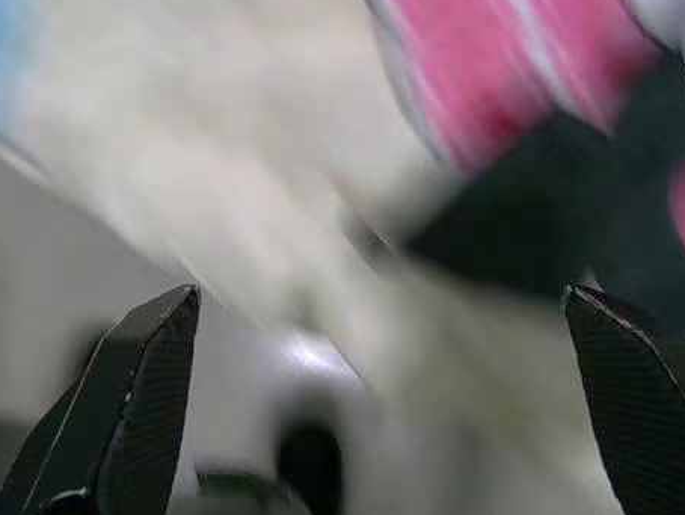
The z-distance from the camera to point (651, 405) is 84 millimetres.
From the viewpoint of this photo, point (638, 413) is 87 millimetres away.
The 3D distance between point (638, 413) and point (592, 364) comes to 16 millimetres.
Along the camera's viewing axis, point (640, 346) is 87 millimetres out.
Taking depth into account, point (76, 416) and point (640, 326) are 78 millimetres apart.
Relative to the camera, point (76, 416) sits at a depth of 73 millimetres.
